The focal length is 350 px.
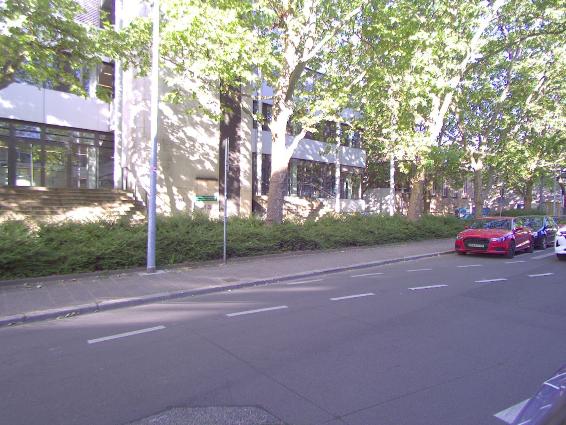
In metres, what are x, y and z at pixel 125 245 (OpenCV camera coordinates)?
(-3.65, 0.74, 8.03)

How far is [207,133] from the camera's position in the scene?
17961 millimetres

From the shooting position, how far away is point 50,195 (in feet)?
44.5

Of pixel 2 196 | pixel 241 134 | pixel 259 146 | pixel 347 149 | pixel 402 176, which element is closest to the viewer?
pixel 2 196

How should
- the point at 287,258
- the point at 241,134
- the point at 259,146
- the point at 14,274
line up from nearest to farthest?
the point at 14,274 < the point at 287,258 < the point at 241,134 < the point at 259,146

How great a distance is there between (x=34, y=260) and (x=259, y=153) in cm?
1564

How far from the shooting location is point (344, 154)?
107 ft

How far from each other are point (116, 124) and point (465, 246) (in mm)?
15431

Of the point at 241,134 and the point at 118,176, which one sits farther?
the point at 241,134

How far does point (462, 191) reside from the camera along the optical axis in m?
56.1

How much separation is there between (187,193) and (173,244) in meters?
8.74

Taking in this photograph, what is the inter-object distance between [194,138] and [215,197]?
3.08 meters

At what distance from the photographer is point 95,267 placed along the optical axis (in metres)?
7.48

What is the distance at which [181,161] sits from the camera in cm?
1700

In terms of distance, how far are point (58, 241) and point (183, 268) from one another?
9.05 ft

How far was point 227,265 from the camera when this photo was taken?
8.84 metres

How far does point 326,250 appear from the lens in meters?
12.1

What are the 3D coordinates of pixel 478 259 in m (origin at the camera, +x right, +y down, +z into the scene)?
(6.29, 1.46, 11.53)

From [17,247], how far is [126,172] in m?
10.1

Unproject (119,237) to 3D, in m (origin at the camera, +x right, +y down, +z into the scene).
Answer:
(-3.89, 0.58, 8.23)

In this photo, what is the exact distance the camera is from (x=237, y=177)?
19199 millimetres

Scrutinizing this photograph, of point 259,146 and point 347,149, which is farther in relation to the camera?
point 347,149

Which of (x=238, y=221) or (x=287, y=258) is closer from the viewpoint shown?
(x=287, y=258)
